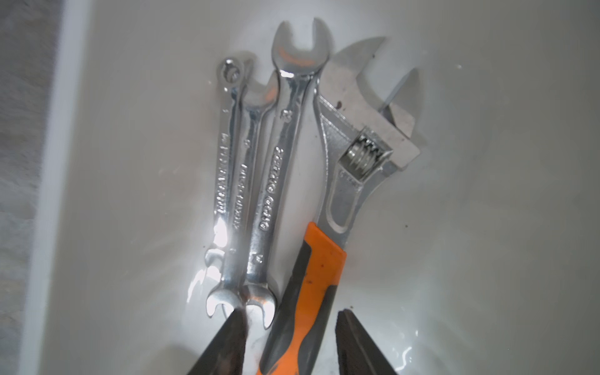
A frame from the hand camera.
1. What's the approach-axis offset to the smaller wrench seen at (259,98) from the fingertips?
5.0 cm
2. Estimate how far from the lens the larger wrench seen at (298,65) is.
10.0 cm
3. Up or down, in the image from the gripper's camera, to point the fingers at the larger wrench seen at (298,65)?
up
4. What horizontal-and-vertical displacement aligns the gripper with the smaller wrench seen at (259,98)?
1.8 cm left / 8.1 cm up
